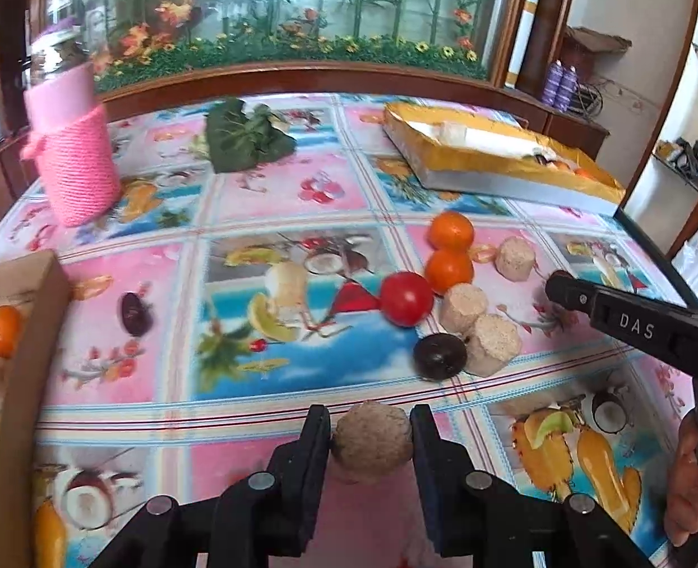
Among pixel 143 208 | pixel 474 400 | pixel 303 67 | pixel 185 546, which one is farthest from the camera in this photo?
pixel 303 67

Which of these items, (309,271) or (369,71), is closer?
(309,271)

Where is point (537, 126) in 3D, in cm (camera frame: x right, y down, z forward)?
(77.7, -69.3, 119.5)

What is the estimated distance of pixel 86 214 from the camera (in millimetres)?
249

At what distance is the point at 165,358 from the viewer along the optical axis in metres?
0.165

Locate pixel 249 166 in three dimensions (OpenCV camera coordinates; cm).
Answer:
(-10.0, -12.0, 32.5)

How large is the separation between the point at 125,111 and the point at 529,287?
1361 mm

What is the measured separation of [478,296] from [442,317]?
2.5cm

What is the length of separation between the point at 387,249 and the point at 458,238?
0.167 ft

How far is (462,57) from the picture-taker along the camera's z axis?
113.0 cm

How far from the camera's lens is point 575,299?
175 millimetres

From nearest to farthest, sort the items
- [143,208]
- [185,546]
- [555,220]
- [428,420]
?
1. [185,546]
2. [428,420]
3. [143,208]
4. [555,220]

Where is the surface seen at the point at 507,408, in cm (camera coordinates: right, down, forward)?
(8.3, 6.4, 15.8)

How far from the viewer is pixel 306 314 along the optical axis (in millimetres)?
195

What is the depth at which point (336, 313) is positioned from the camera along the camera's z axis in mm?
197

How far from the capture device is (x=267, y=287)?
0.682ft

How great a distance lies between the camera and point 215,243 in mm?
235

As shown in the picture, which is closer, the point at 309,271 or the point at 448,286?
the point at 448,286

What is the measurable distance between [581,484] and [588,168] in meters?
0.453

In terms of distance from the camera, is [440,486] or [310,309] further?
[310,309]

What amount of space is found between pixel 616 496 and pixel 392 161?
36.2 cm

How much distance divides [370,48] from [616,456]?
137.4 centimetres

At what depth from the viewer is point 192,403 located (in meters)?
0.148
